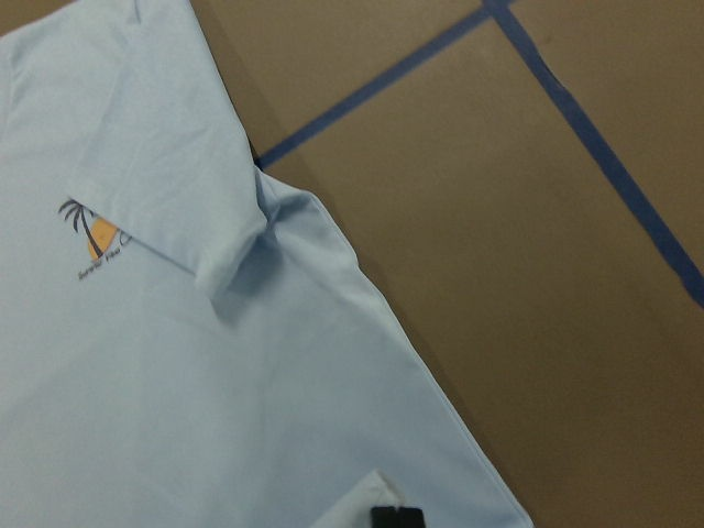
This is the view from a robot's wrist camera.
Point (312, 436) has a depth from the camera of 294 millimeters.
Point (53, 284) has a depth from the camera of 375 millimeters.
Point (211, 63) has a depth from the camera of 345 millimeters.
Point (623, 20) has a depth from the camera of 276 millimeters.
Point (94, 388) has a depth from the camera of 347 millimeters.
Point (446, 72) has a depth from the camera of 304 millimeters.
